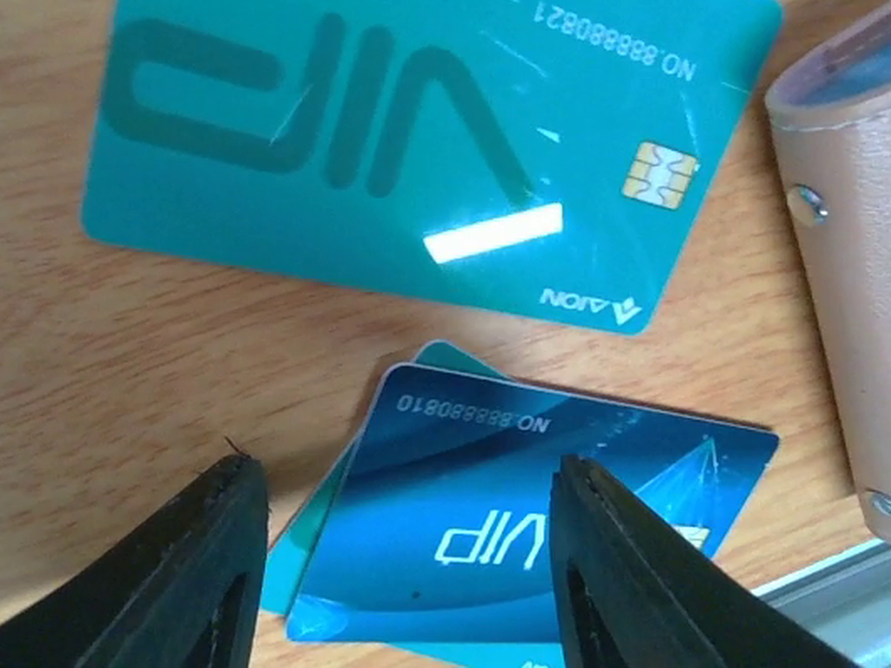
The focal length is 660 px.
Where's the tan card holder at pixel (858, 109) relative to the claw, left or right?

right

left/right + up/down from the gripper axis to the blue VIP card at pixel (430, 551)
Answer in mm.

4 right and 21 down

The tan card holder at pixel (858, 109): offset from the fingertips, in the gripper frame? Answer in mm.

57 right, 53 up and 13 forward

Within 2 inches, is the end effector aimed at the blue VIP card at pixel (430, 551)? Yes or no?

yes

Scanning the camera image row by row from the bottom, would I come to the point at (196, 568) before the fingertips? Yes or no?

yes

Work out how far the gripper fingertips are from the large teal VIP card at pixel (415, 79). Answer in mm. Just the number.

58

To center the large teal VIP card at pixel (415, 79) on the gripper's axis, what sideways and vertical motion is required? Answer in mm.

1 right and 57 up

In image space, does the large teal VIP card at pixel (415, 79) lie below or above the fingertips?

above

